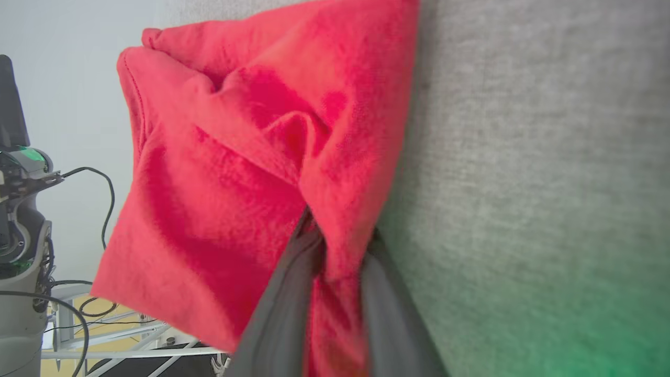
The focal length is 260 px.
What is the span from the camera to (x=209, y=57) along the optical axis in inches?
5.46

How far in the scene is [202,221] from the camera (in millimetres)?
126

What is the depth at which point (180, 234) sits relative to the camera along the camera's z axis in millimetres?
129

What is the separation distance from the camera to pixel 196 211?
0.422 feet

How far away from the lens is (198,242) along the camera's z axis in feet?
0.413

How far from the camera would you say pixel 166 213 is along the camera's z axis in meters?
0.134
